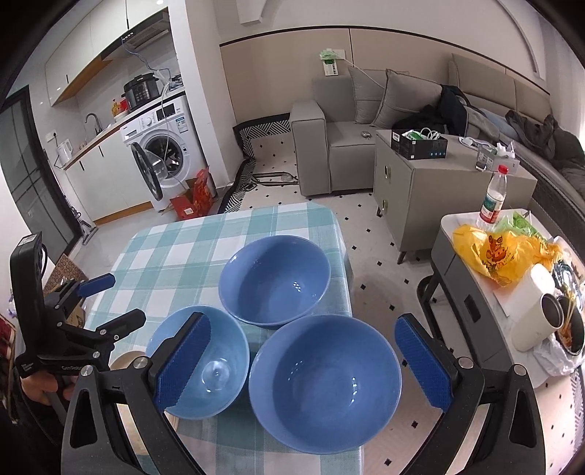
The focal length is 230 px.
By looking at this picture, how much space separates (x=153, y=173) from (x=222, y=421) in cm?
134.0

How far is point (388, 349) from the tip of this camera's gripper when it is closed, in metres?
0.155

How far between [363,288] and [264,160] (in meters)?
1.551

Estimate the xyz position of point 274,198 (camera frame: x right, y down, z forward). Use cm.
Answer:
(-19.0, -36.7, 147.2)

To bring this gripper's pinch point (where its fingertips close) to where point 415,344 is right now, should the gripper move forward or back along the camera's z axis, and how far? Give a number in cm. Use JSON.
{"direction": "back", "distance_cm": 4.3}

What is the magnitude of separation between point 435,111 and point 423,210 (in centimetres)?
94.0

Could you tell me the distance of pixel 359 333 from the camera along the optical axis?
258 millimetres

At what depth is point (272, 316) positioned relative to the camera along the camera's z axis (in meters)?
0.366

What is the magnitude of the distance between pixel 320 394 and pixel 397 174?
75.5 cm

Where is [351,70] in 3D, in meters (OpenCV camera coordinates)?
(0.345, -1.289, 1.169)

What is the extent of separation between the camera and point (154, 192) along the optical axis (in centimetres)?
131.0

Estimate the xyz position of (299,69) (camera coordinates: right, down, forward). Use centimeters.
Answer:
(-3.0, -145.1, 134.1)

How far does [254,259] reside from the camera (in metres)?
0.388

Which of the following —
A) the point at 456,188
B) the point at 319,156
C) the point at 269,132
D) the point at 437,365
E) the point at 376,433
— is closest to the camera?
the point at 437,365

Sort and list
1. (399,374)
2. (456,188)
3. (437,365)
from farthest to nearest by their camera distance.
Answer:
1. (456,188)
2. (399,374)
3. (437,365)

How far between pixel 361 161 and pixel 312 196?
1.281 ft

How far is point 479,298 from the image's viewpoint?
440mm

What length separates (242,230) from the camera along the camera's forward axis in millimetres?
549

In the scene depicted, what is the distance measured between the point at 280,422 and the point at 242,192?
5.212 ft

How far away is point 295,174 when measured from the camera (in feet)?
5.510

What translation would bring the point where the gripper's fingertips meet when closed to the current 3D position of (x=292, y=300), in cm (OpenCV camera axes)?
(-1.9, 4.5, 25.2)

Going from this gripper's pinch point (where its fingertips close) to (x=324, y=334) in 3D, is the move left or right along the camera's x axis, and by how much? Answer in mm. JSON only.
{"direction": "right", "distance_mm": 26}

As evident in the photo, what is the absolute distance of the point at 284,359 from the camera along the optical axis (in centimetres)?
27.3

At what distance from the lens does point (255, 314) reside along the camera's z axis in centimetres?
36.1

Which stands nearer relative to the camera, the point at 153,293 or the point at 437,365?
the point at 437,365

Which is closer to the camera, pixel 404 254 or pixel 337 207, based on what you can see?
pixel 404 254

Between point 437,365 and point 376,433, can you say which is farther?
point 376,433
